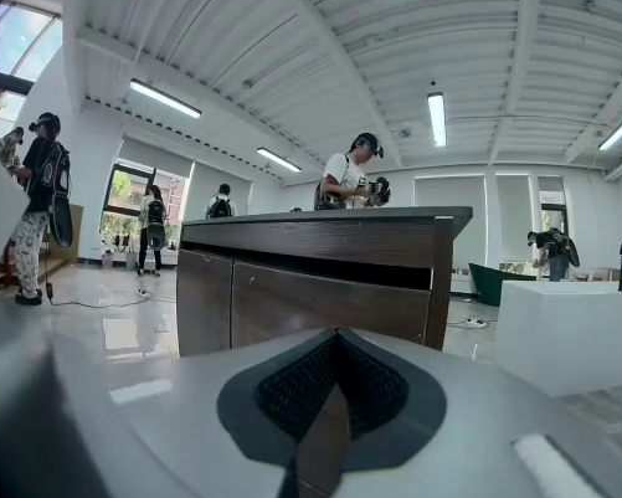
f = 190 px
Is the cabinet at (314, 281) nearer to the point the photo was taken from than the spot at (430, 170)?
yes

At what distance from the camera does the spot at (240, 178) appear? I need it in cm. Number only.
495.7

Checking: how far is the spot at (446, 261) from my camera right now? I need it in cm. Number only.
15.4

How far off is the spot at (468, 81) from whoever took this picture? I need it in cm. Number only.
129.0

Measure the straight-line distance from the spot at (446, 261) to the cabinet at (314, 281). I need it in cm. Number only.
16.4

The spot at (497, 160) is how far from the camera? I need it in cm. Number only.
241.4

